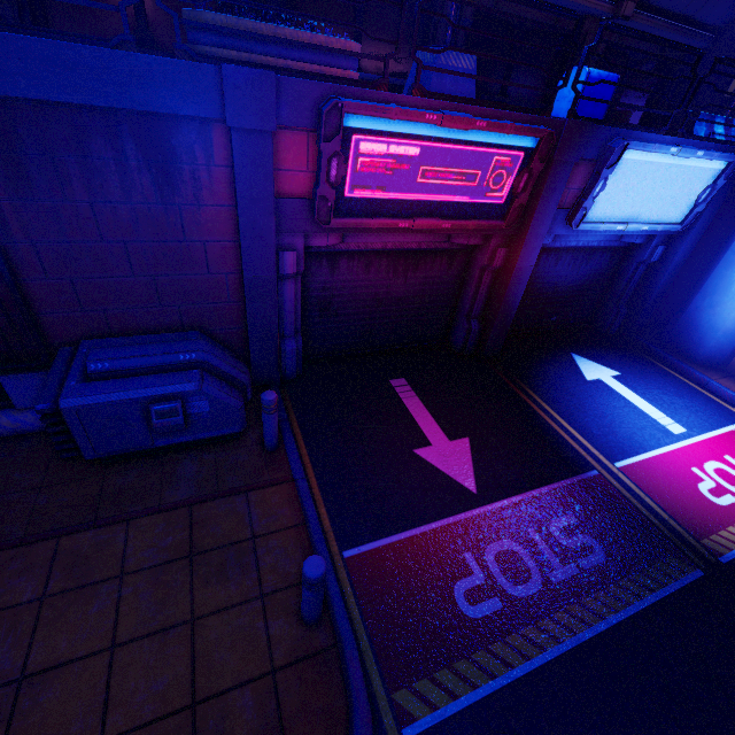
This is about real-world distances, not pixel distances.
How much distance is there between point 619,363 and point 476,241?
17.7ft

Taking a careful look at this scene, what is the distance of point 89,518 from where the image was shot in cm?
453

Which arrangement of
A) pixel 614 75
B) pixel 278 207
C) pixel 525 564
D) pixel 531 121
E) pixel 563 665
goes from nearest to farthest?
pixel 563 665 → pixel 525 564 → pixel 278 207 → pixel 531 121 → pixel 614 75

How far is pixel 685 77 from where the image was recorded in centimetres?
666

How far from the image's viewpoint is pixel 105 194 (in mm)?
4645

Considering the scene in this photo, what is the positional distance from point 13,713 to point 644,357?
42.5ft

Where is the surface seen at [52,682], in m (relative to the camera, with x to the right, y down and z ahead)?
(-2.84, 2.84, 3.31)

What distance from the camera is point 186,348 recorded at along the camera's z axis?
515 centimetres

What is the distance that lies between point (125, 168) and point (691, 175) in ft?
33.3

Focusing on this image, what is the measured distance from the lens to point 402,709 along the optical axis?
3586 mm

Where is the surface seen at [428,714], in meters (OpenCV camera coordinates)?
(0.60, 3.38, 3.57)

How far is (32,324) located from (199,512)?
3.25 meters

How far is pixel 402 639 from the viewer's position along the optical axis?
405 cm

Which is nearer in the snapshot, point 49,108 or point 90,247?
point 49,108

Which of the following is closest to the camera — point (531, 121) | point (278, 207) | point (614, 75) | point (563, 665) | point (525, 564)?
point (563, 665)

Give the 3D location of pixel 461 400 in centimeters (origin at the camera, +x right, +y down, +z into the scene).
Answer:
(192, 67, 755)

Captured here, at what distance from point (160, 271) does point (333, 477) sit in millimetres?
4006

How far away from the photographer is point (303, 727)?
10.7 ft

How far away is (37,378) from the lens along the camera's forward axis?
5.09m

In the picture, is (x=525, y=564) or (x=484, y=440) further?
(x=484, y=440)

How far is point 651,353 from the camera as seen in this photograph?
33.1 ft

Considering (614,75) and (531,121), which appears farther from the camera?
(614,75)

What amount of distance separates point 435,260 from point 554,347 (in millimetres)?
4445
